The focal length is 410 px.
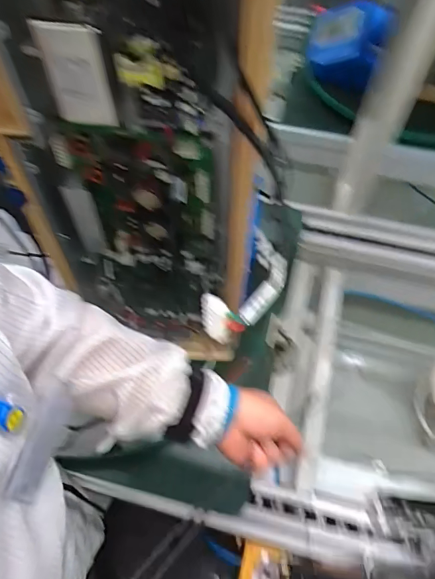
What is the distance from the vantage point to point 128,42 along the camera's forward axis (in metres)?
0.345

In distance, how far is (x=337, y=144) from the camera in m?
1.254

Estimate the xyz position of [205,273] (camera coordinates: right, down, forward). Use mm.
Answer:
(-19, -24, 633)

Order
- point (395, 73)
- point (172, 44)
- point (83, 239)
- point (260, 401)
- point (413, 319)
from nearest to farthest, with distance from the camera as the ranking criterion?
1. point (172, 44)
2. point (260, 401)
3. point (83, 239)
4. point (395, 73)
5. point (413, 319)

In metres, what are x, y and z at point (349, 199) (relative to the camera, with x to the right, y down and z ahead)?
(0.467, -0.318, 1.474)

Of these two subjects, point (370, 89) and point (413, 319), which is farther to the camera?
point (413, 319)

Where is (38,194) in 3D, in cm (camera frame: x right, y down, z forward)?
(-20.3, -10.8, 47.4)

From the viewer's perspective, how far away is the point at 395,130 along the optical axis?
117.0 cm

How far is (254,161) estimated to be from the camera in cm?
42.0

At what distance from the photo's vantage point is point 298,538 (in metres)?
0.675

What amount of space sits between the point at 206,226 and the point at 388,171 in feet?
3.307

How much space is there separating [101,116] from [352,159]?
107.9 centimetres

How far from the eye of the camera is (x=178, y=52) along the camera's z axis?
343mm

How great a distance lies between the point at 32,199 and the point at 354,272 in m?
0.850

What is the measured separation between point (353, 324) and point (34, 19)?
1.308 metres

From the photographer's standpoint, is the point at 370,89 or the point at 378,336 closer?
the point at 370,89

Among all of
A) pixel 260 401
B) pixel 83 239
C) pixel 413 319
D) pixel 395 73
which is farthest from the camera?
pixel 413 319

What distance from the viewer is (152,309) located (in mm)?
750

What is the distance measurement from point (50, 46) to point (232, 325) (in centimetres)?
28.5

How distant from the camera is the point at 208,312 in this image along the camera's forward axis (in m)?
0.409

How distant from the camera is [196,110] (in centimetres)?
38.5

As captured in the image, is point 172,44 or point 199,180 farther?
point 199,180

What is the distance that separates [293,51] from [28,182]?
151.2 centimetres
